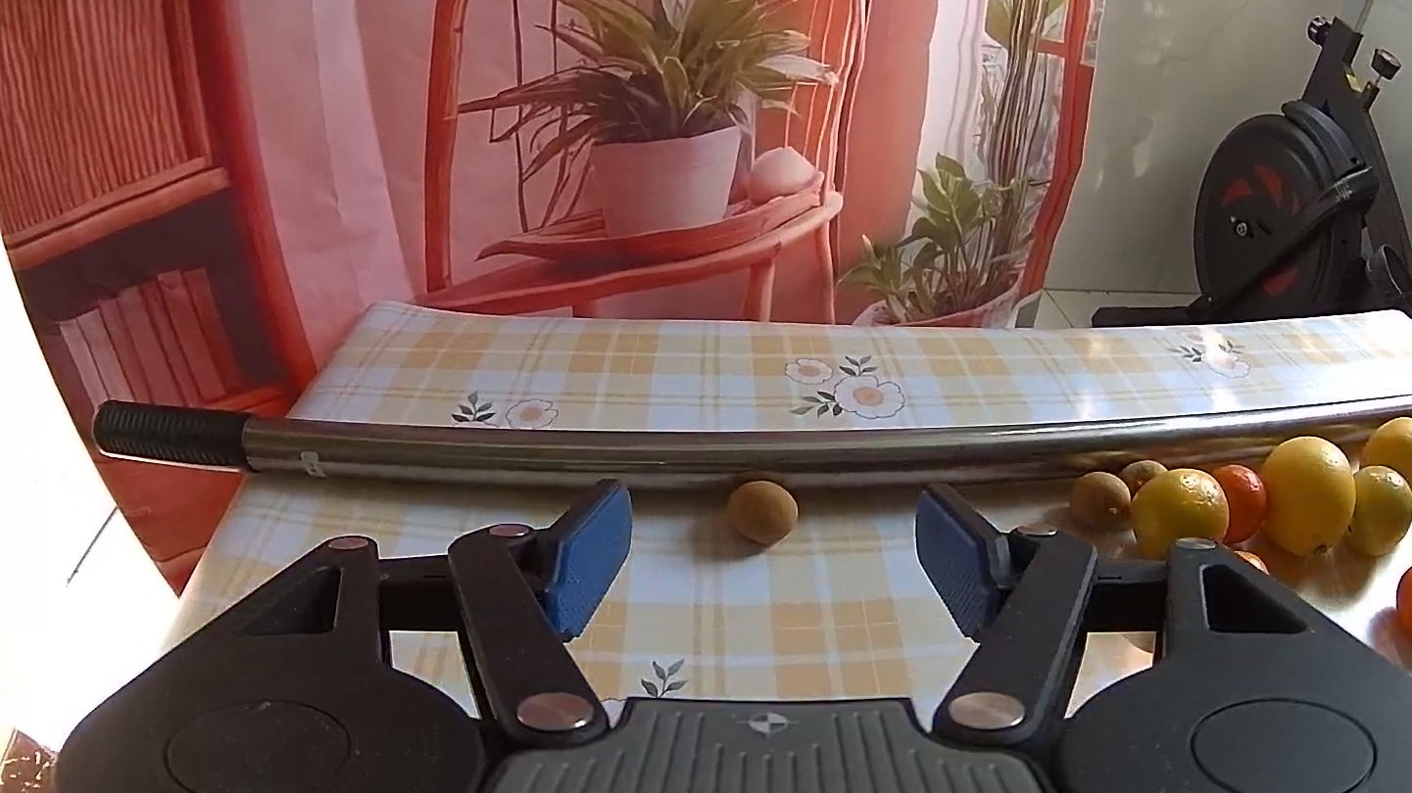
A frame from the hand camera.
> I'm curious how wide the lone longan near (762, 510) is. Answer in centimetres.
The width across the lone longan near (762, 510) works out to 2.9 centimetres.
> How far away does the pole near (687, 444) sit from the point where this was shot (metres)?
The pole near (687, 444) sits 0.315 metres from the camera.
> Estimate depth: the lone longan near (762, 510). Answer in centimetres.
In camera coordinates, the lone longan near (762, 510) has a depth of 29.4 centimetres.
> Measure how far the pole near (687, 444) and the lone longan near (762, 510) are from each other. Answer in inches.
Measured in 3D, the distance from the pole near (687, 444) to the lone longan near (762, 510) is 1.8 inches.
